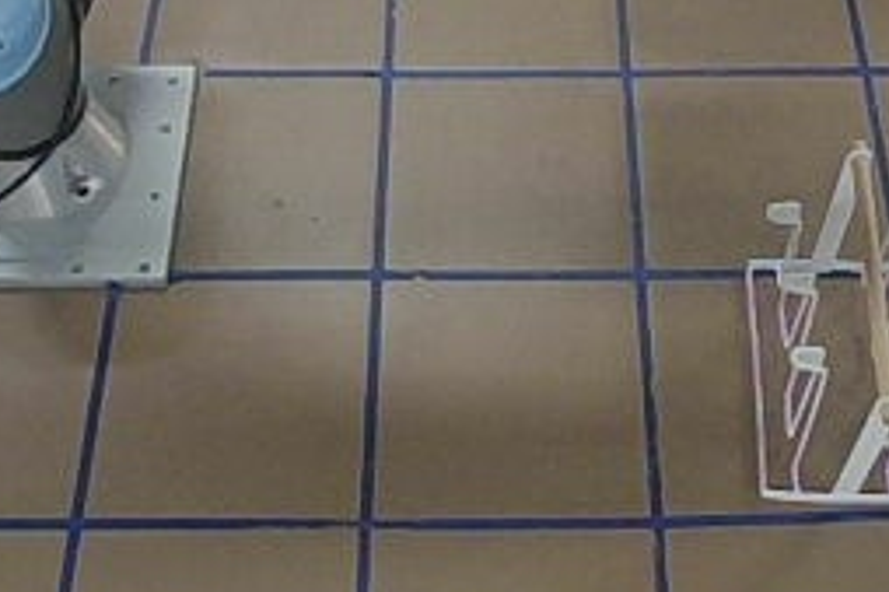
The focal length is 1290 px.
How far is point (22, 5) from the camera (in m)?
1.030
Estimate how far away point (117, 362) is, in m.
1.142
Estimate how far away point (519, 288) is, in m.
1.179
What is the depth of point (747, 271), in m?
1.181
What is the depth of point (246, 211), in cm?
122.1
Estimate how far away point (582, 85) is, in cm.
129.7
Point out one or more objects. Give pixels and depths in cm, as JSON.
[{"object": "white wire cup rack", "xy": [838, 397], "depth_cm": 111.7}]
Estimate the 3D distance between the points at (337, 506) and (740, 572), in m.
0.333
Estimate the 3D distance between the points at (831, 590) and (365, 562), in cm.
37.4
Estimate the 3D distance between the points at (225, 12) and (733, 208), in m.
0.562
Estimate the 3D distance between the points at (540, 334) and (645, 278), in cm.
11.3
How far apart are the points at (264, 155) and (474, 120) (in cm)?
20.7
